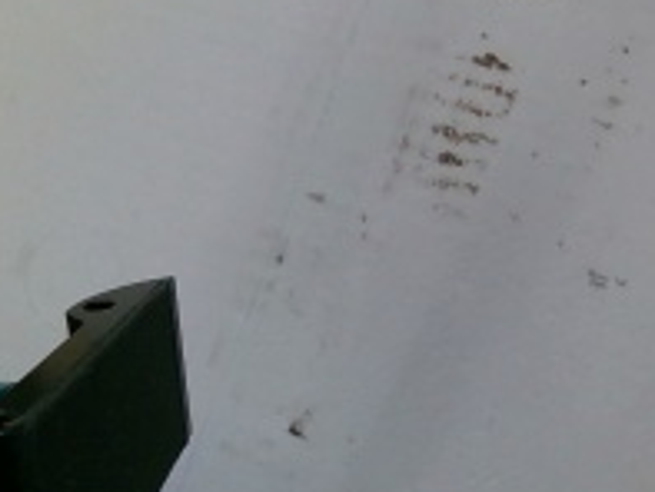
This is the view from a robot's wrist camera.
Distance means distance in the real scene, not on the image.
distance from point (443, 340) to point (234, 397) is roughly 9.7 cm
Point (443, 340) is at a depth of 30.2 cm.
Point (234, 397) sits 32.3 cm from the camera.
